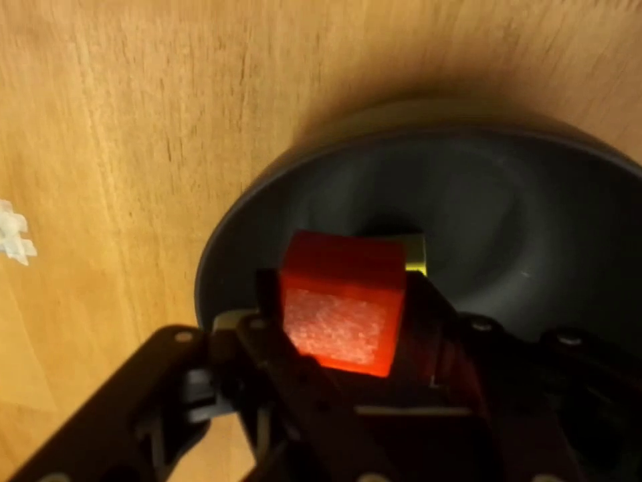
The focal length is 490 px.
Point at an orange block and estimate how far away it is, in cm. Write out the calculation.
Pixel: (342, 276)
Edge pixels: (331, 367), (348, 237)
Span in the image = √((348 - 331)² + (367 - 237)²) = 131 px
Physical span ≈ 4.2 cm
Distance from the camera = focal length × physical span / span in the image = 490 × 4.2 / 131 = 15.7 cm
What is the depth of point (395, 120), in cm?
14.1
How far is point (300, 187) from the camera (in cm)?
21.3
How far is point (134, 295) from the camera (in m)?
0.301
